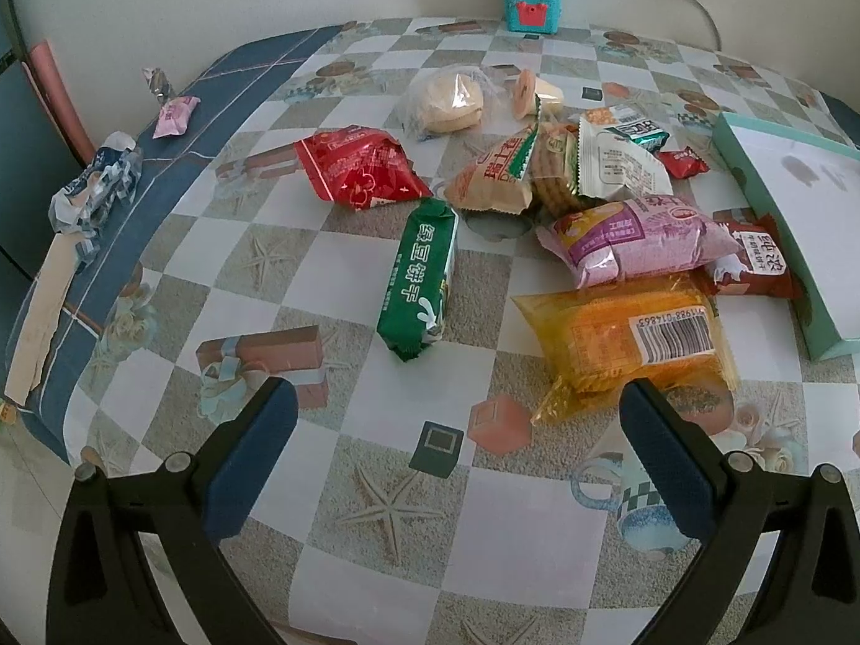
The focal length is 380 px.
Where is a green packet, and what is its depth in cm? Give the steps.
Pixel: (419, 274)
Edges: (391, 271), (448, 287)
Size in pixels = √((448 - 391)² + (287 - 271)²) = 59 px
True size ≈ 2.8 cm
Depth = focal length × true size / size in pixels = 380 × 2.8 / 59 = 18.0 cm
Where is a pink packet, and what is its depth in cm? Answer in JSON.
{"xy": [637, 238], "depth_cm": 17.2}
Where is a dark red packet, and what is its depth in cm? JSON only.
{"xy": [752, 257], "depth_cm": 18.4}
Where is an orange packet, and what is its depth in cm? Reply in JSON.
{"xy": [632, 335], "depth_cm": 15.1}
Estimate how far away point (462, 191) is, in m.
0.24
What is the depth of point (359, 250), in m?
0.24
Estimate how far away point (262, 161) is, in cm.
31.4
